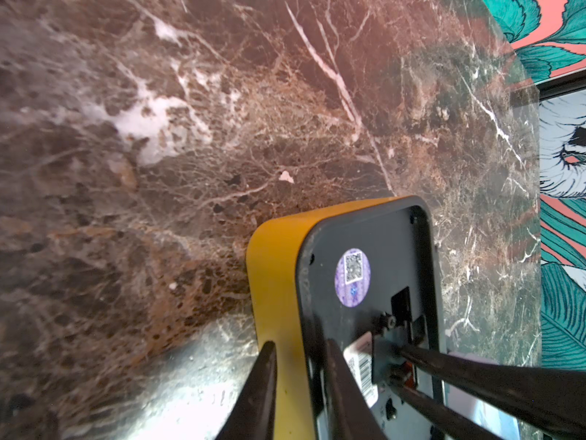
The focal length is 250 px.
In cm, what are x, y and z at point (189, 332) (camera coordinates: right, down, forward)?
(-4.2, 4.3, 10.3)

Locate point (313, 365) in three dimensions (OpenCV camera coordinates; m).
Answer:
(0.007, 0.047, 0.087)

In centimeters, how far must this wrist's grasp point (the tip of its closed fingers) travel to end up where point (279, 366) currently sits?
1.1

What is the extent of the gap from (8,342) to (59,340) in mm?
11

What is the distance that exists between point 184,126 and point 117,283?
0.198 feet

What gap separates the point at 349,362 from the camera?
0.349 ft

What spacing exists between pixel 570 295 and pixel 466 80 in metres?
0.561

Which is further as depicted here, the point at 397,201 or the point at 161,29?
the point at 397,201

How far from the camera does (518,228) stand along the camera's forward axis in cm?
40.8

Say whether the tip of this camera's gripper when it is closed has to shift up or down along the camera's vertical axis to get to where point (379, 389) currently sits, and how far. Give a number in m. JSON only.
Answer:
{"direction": "down", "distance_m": 0.027}

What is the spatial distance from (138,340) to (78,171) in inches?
2.32

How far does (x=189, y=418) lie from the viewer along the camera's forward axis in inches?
4.07

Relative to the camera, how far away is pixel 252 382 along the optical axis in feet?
0.243

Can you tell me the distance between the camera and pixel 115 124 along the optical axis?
87 mm

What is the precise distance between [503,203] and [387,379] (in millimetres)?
366

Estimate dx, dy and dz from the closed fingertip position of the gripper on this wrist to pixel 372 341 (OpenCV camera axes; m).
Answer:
(0.035, 0.005, 0.019)

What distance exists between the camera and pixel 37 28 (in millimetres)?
76

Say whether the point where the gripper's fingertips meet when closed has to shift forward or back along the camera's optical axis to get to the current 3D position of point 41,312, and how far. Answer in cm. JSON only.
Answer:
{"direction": "back", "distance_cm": 1.9}

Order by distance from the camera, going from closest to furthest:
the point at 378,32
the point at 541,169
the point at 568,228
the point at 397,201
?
1. the point at 397,201
2. the point at 378,32
3. the point at 568,228
4. the point at 541,169

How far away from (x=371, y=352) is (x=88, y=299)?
11.4 centimetres

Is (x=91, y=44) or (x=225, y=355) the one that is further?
(x=225, y=355)

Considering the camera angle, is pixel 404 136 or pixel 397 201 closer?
pixel 397 201

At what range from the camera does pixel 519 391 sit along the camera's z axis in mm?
88

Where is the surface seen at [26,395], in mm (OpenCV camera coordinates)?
(-79, 49, 76)

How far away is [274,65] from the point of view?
126 millimetres

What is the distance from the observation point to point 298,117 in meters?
0.135

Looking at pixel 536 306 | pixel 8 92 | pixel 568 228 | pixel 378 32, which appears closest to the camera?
pixel 8 92
